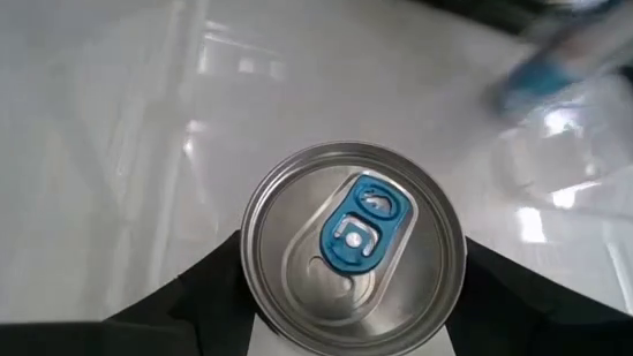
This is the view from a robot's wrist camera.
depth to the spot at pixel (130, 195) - 22.1 cm
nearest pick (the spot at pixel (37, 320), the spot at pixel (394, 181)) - The spot at pixel (394, 181)
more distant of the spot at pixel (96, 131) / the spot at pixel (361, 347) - The spot at pixel (96, 131)
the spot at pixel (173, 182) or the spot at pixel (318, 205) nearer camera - The spot at pixel (318, 205)
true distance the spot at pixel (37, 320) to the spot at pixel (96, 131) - 11.0 cm
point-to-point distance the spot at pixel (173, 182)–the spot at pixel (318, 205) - 16.6 cm
